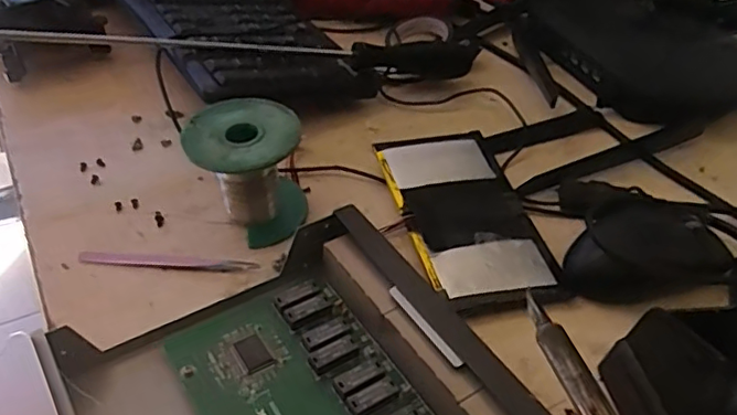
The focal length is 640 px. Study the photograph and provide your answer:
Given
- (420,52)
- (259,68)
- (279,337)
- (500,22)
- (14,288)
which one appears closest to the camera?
(279,337)

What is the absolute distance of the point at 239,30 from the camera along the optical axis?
0.50 m

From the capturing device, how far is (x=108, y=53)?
0.52 metres

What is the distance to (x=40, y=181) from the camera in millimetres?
418

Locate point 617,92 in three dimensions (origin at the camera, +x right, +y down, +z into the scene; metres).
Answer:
(0.208, -0.096, 0.531)

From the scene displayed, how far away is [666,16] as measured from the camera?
0.61m

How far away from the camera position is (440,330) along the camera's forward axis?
0.32 metres

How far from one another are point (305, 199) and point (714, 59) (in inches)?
15.41

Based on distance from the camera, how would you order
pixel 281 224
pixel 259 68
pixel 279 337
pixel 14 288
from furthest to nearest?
pixel 14 288 → pixel 259 68 → pixel 281 224 → pixel 279 337

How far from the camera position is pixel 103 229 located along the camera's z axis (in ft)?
1.28

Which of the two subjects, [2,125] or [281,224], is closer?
[281,224]

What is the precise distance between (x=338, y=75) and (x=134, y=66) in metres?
0.17

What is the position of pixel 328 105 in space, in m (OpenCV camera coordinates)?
(-0.031, -0.078, 0.489)

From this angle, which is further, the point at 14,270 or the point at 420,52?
the point at 14,270

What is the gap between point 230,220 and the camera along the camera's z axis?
40.3 centimetres

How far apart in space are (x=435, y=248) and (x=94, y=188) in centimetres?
22.7

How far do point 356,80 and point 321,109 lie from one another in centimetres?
4.1

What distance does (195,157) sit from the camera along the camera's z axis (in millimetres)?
358

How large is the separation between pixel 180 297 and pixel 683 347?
0.26 m

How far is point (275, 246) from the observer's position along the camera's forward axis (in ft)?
1.29

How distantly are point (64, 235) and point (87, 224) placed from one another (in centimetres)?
1.5

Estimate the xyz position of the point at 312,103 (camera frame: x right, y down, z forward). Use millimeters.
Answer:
(-42, -79, 480)

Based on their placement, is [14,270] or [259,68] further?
[14,270]
